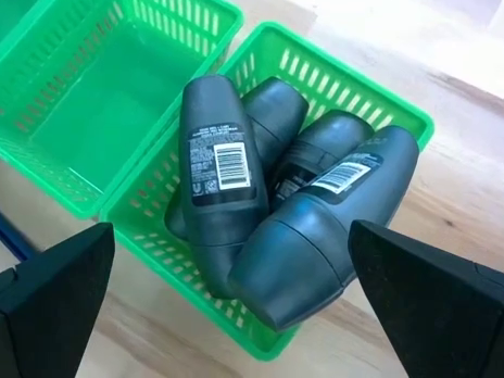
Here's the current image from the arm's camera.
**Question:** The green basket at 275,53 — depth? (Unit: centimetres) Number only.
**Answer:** 21

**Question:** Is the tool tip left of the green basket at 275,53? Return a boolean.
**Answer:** True

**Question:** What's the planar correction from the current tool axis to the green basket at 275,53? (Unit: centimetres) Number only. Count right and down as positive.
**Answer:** 3, -5

